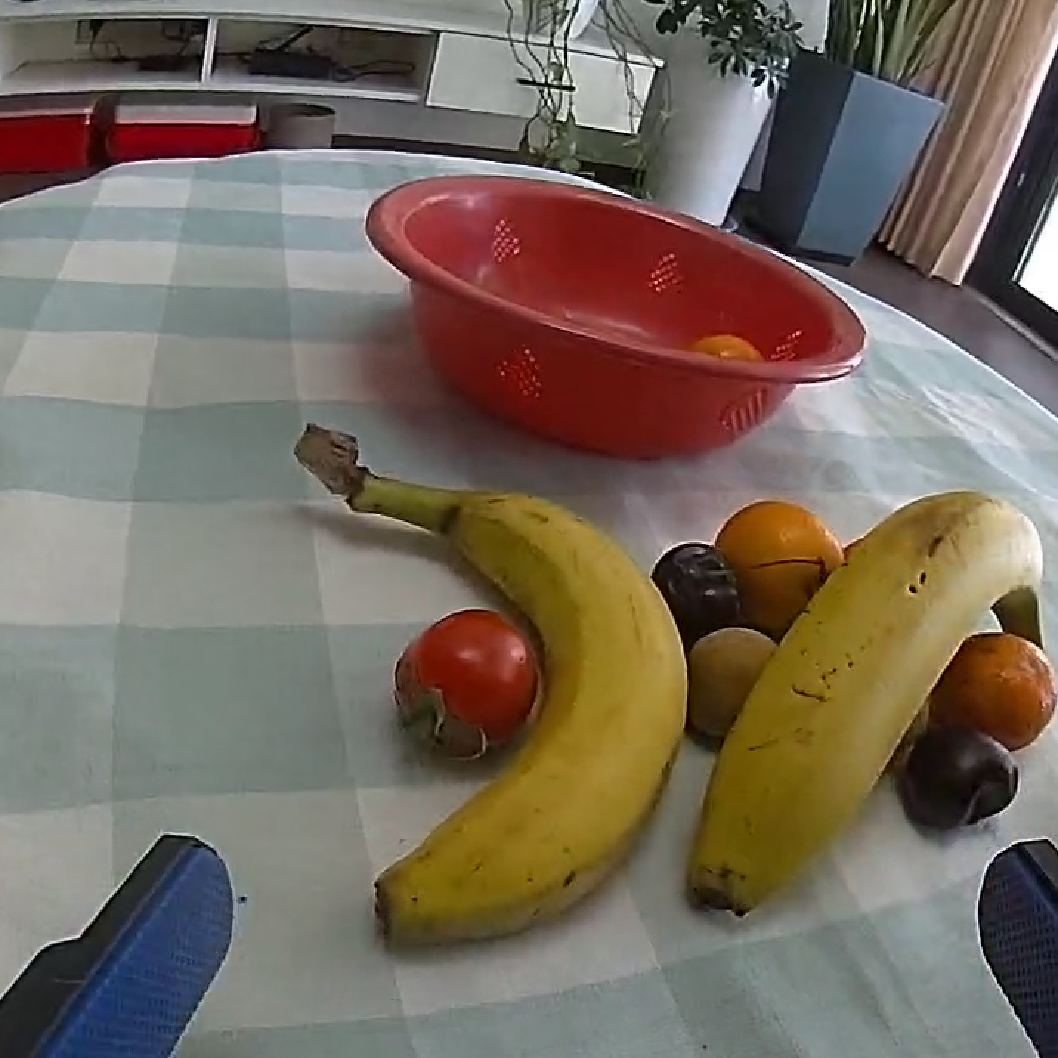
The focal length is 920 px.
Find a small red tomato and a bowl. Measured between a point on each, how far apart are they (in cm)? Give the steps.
Small red tomato: at (470, 677), depth: about 19.8 cm
Bowl: at (627, 278), depth: about 41.9 cm
Gap across the image: about 17.2 cm
Depth gap = 41.9 - 19.8 = 22.1 cm
Distance = sqrt(gap across the image^2 + depth gap^2) = sqrt(17.2^2 + 22.1^2) = 28.0 cm
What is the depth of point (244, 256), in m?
0.395
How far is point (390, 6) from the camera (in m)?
1.805
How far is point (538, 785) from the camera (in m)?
0.178
